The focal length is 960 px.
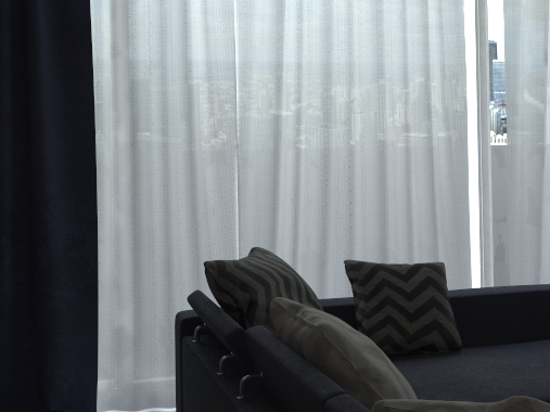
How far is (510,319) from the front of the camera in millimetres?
3868

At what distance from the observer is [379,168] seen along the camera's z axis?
14.3 feet

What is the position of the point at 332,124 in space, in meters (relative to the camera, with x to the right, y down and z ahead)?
(0.26, -0.37, 4.33)

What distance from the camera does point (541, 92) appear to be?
14.6ft

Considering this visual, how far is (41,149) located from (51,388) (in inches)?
38.0

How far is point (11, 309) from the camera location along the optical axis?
13.2 feet

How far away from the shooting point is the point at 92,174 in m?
4.06

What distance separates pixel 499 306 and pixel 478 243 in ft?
2.63

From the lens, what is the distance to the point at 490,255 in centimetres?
463

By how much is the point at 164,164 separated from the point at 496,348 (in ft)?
5.21

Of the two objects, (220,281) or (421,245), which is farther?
(421,245)

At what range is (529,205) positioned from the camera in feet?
14.8

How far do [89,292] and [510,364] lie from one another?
1770 millimetres

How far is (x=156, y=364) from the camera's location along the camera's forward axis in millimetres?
4242

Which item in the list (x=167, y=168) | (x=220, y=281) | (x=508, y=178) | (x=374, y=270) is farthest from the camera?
(x=508, y=178)

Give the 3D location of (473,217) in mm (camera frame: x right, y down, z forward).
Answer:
(968, 58, 4629)

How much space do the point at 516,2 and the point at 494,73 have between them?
1.29 feet

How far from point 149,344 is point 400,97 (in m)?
1.57

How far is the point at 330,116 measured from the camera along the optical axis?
4298mm

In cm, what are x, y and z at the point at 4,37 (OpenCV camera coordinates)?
(-107, -68, 393)

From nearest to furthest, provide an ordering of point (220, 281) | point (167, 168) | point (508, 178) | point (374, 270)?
point (220, 281)
point (374, 270)
point (167, 168)
point (508, 178)

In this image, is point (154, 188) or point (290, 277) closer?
point (290, 277)
